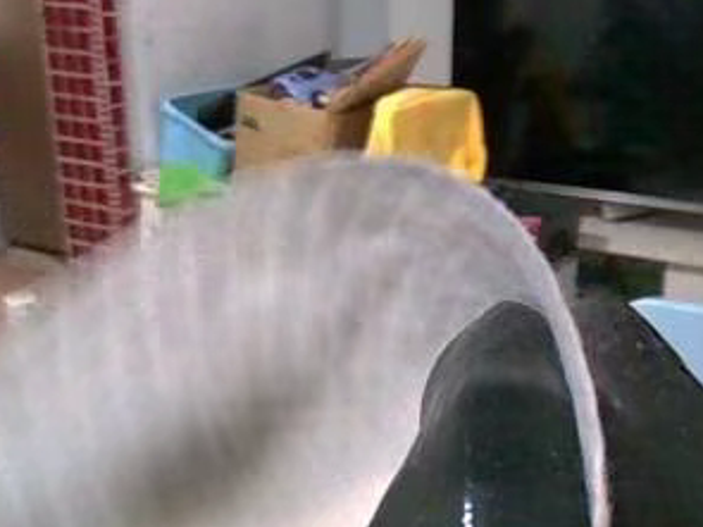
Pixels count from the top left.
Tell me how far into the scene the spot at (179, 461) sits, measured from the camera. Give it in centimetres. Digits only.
12.5
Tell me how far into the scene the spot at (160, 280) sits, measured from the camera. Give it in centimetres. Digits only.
12.5
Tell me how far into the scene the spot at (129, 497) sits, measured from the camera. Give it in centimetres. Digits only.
12.5
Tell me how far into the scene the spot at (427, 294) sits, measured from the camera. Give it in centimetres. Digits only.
11.1
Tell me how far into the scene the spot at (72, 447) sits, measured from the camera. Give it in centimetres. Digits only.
12.5
